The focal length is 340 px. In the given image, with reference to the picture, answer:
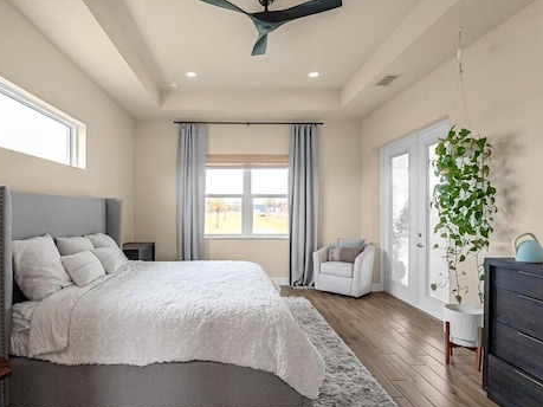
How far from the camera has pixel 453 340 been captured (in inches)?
115

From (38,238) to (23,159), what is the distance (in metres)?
0.65

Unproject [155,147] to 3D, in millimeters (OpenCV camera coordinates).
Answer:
(-1873, -897, 5276)

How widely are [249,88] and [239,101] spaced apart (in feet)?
0.71

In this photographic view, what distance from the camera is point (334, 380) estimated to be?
97.2 inches

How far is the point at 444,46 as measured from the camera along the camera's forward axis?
325 cm

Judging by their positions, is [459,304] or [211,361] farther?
[459,304]

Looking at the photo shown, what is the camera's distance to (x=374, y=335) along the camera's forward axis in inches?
137

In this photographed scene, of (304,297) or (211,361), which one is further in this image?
(304,297)

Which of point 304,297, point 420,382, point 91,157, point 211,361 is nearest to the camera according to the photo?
point 211,361

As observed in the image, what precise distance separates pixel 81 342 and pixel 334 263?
147 inches

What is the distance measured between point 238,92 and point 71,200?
109 inches

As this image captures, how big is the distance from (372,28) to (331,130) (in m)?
2.33

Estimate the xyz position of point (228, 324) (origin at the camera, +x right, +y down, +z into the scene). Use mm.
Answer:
(-261, 723, 1988)

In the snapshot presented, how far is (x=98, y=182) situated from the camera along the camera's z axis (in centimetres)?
388

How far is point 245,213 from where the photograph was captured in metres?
5.58

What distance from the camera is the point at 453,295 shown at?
3.53 m

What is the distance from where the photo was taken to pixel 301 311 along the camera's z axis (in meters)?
4.03

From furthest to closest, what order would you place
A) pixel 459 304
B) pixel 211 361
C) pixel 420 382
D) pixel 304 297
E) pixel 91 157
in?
1. pixel 304 297
2. pixel 91 157
3. pixel 459 304
4. pixel 420 382
5. pixel 211 361

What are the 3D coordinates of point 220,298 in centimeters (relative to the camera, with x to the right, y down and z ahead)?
(-34, 63, 220)

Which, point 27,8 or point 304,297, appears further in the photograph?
point 304,297

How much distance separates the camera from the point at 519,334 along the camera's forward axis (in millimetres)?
2198

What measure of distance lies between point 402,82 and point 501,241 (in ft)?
6.73
